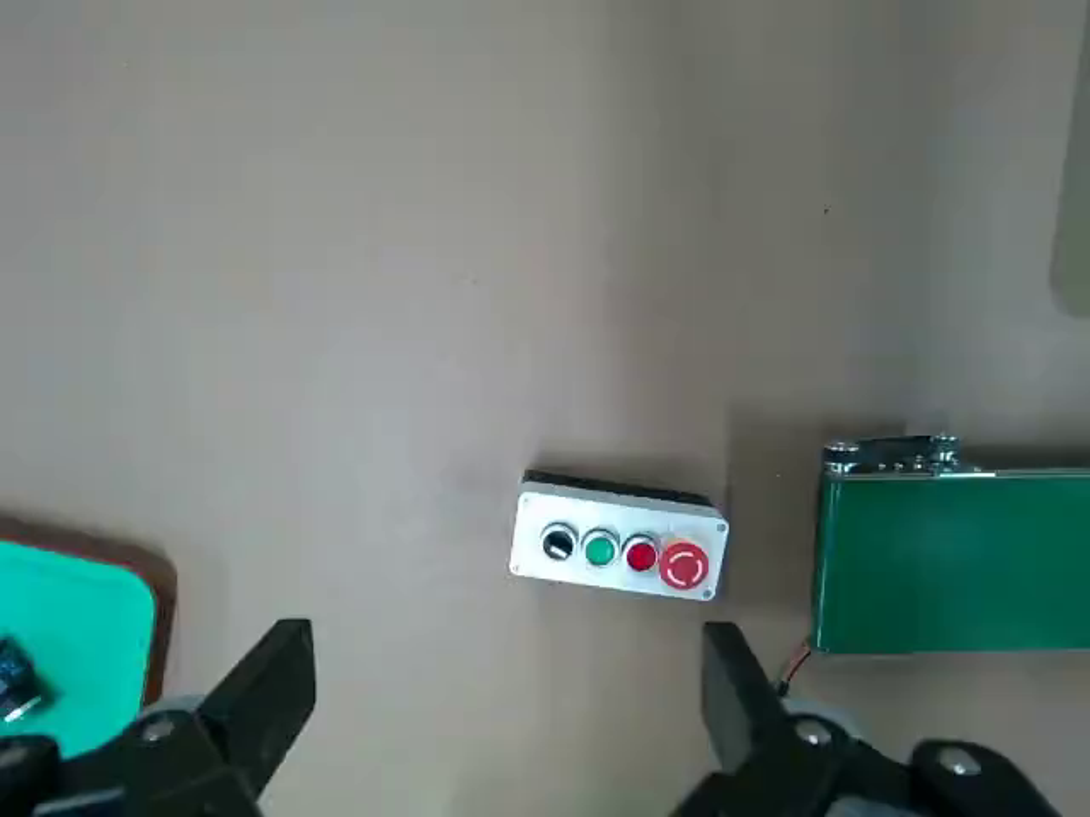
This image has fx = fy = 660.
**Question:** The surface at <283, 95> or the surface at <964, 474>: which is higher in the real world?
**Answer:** the surface at <964, 474>

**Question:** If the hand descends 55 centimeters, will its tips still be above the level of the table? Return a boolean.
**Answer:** false

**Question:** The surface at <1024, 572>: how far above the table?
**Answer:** around 6.7 centimeters

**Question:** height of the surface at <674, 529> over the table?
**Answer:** around 6.7 centimeters

